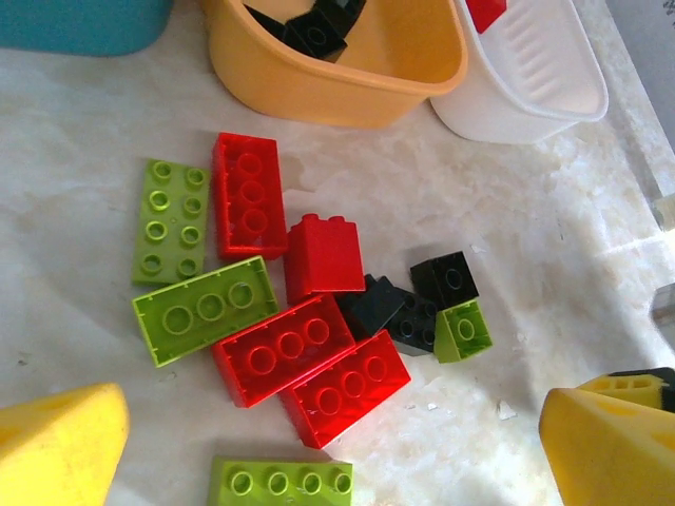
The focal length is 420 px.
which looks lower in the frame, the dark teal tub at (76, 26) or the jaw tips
the jaw tips
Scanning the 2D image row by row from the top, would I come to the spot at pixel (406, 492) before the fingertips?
no
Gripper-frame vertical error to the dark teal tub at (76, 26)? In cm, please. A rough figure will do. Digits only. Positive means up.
+8
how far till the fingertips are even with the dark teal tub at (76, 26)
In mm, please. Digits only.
146
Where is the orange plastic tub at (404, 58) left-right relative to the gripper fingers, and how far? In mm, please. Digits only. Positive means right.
+52
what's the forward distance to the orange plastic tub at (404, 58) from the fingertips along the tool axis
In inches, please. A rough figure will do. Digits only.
11
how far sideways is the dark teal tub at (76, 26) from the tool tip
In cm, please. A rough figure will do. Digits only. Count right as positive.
-12
